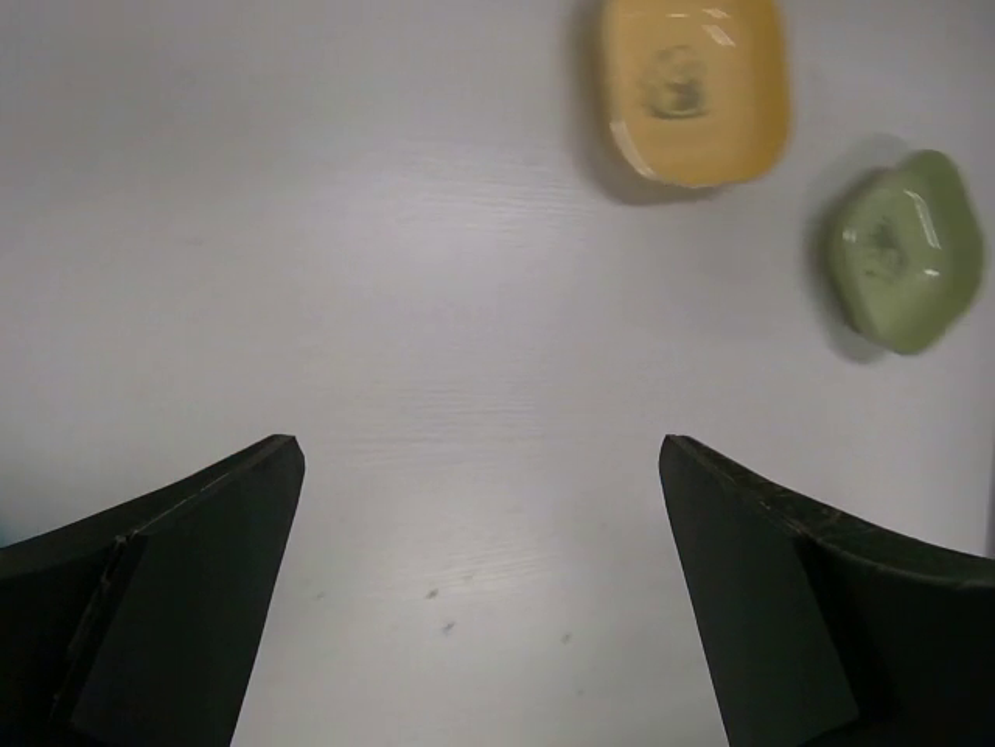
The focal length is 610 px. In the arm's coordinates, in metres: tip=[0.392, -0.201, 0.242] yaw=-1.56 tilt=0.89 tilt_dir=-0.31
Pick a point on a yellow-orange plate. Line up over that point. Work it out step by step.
Yellow-orange plate: pixel (695, 69)
Where the gripper would land: (353, 390)
Gap right in the image: about 0.234 m
Gap up in the image: about 0.217 m
Image right, in the arm's axes = (cos(yaw), sin(yaw)) = (cos(-1.56), sin(-1.56)) = (0.011, -1.000)
Image up, in the arm's axes = (-sin(yaw), cos(yaw)) = (1.000, 0.011)
Move = gap right * image right + gap up * image up = 0.234 * (0.011, -1.000) + 0.217 * (1.000, 0.011) = (0.220, -0.232) m
Target = tip + move = (0.392, -0.201) + (0.220, -0.232) = (0.612, -0.433) m
Distance to move = sqrt(0.220^2 + (-0.232)^2) = 0.320 m
Already lined up (within 0.02 m)? 0.320 >= 0.02, so no
